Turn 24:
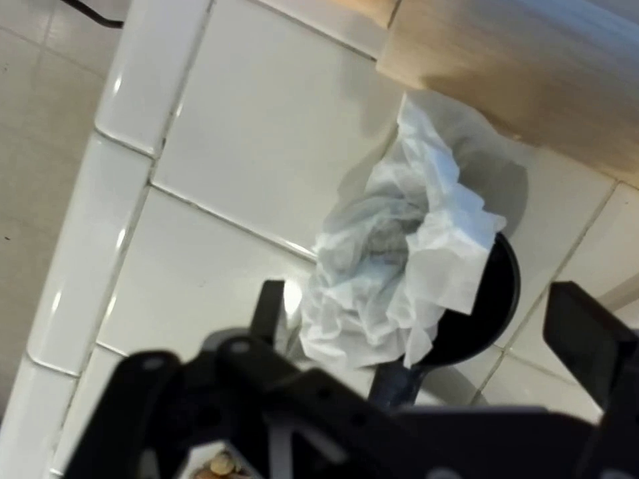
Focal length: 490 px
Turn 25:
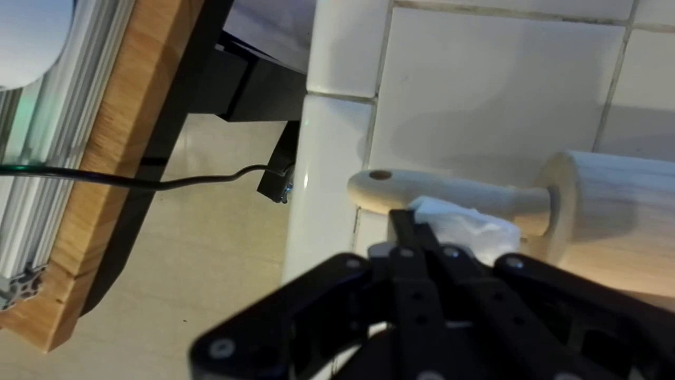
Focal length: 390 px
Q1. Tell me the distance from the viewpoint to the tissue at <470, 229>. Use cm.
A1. 15.3

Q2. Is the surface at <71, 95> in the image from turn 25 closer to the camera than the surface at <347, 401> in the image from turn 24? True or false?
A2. False.

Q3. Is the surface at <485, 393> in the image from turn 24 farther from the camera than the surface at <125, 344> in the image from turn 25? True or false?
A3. False.

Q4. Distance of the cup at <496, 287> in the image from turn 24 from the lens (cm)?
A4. 20.6

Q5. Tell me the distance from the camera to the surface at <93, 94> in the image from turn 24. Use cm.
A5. 121.0

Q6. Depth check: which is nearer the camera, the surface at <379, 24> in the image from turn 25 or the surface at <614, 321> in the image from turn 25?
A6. surface at <614, 321> in the image from turn 25

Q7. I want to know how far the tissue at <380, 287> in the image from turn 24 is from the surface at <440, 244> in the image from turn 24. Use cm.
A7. 3.3

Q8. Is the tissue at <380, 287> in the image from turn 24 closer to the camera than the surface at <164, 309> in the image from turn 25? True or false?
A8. True.

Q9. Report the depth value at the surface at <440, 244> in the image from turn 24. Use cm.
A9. 17.5

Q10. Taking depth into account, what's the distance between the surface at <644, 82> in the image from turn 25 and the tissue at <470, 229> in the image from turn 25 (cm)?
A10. 11.8

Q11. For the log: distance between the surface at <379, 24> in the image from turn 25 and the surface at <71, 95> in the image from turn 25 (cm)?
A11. 26.0

